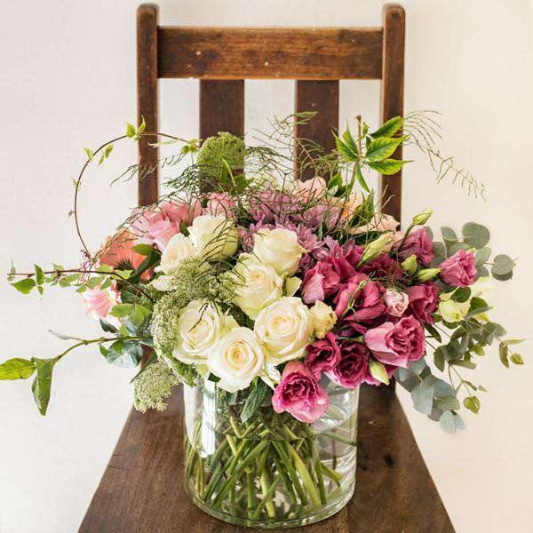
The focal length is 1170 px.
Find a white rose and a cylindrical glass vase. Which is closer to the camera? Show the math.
White rose: at (284, 329), depth ≈ 120.3 cm
Cylindrical glass vase: at (269, 459), depth ≈ 136.9 cm
Depths: 120.3 < 136.9
Answer: white rose
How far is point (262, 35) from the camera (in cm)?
171.1
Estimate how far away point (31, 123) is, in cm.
189.1
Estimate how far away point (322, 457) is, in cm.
140.0
